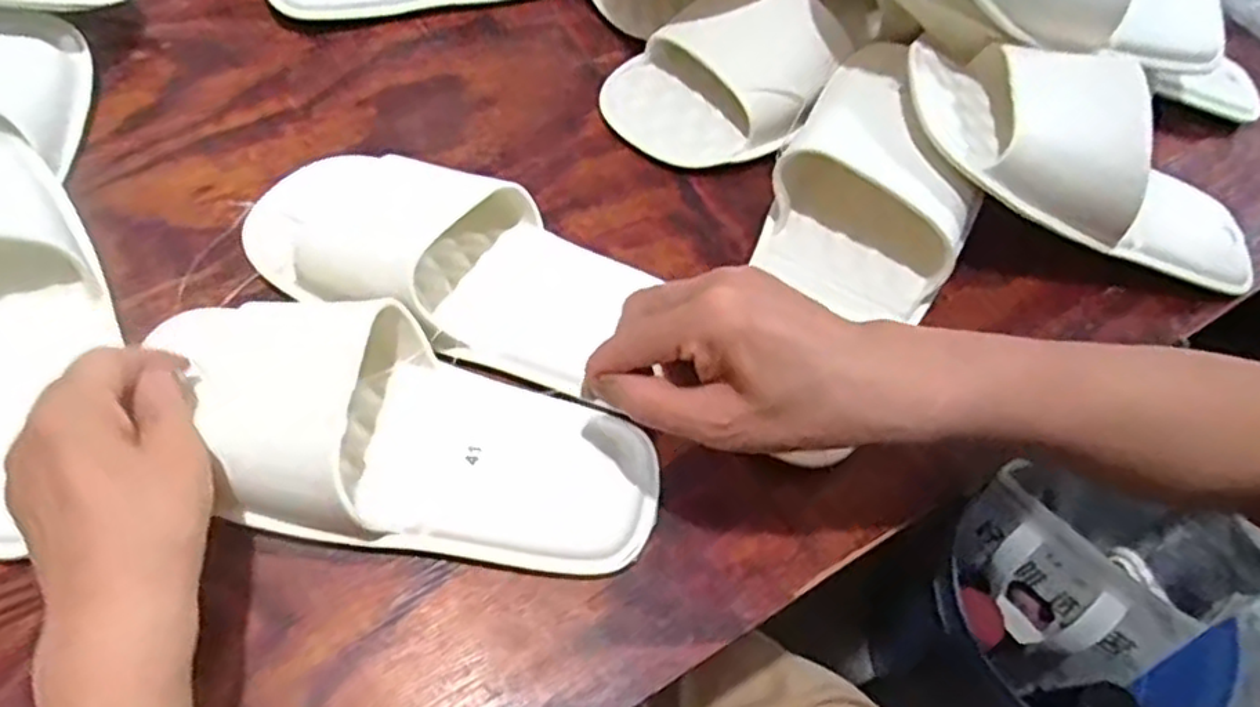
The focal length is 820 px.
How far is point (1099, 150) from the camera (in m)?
0.415
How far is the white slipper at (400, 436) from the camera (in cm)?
37.2
